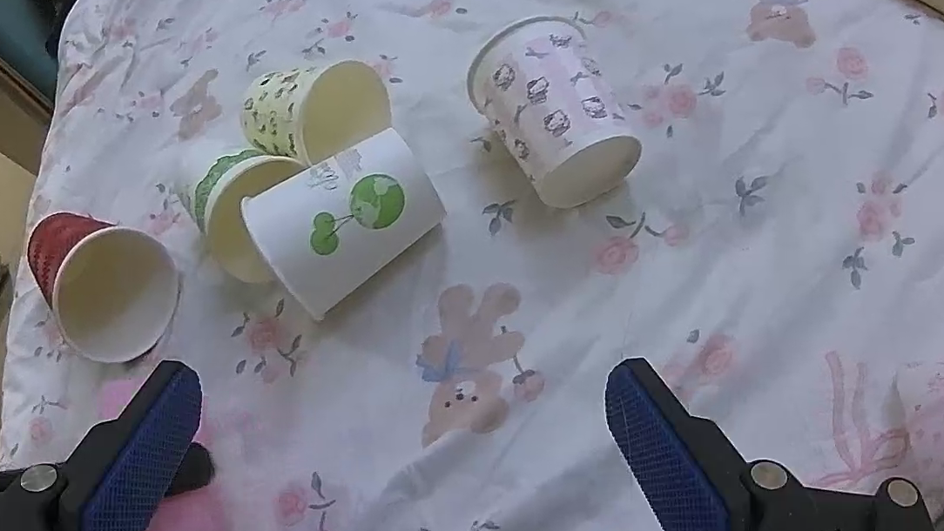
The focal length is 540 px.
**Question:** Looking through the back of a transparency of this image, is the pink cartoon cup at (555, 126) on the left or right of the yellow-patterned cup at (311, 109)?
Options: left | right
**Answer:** left

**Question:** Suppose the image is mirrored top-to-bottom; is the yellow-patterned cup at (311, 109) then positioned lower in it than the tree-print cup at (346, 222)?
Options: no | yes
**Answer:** yes

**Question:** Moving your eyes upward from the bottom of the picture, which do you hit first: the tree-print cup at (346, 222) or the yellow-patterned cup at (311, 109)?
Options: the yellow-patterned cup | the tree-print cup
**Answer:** the tree-print cup

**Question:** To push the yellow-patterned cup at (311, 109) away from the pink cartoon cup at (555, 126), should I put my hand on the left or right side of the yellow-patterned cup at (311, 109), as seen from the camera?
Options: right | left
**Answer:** right

